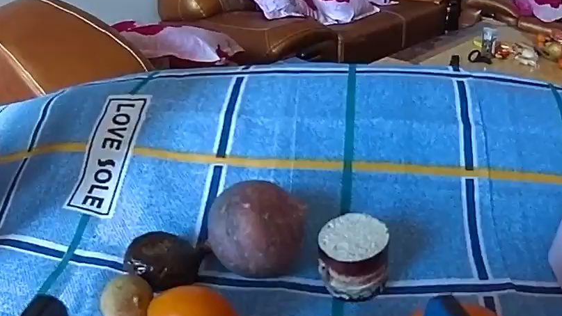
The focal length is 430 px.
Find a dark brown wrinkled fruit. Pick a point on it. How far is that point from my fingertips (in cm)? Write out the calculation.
Where the fingertips would meet: at (242, 288), depth ≈ 13.1 cm
Dark brown wrinkled fruit: at (257, 224), depth ≈ 19.6 cm
Forward = object depth - fingertip depth = 19.6 - 13.1 = 6.5 cm
Right of the fingertips ≈ 0.7 cm
Down from the fingertips ≈ -1.3 cm
Total distance = √(forward² + right² + down²) = √(6.5² + 0.7² + (-1.3)²) = 6.7 cm
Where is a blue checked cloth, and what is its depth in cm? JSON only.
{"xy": [470, 168], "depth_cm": 23.9}
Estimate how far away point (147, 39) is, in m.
1.267
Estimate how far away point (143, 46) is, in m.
1.224
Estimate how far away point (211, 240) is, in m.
0.206
